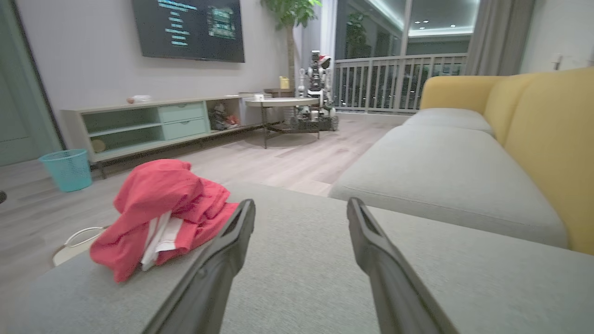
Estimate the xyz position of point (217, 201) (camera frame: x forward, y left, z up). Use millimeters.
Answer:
(431, 149, -66)

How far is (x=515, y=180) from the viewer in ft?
2.061

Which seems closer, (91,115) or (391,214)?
(391,214)

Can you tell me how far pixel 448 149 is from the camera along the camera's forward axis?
87.9cm

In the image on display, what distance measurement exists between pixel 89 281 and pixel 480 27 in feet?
12.897

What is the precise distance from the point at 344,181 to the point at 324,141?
75.52 inches

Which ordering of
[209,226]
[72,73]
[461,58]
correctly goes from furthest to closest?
[461,58] → [72,73] → [209,226]

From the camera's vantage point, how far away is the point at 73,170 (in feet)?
4.577

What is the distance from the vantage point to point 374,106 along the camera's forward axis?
3.818 m

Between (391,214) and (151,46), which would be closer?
(391,214)

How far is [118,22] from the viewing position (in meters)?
1.741

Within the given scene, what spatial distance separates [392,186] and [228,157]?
1.743 meters

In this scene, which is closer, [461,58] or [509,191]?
[509,191]

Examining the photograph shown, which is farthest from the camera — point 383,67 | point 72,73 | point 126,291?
point 383,67

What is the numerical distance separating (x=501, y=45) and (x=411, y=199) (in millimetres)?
3266

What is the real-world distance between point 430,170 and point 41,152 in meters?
2.421

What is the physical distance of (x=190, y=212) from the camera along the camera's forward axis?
372 millimetres

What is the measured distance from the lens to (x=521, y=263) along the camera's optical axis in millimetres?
303

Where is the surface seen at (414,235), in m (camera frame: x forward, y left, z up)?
(0.373, -0.190, -0.113)

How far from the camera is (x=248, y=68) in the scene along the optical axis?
3.008 m

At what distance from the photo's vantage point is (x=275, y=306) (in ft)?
0.844

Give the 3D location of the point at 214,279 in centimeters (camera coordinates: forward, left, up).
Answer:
(7.0, 2.5, -3.5)

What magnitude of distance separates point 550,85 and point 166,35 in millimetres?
2599
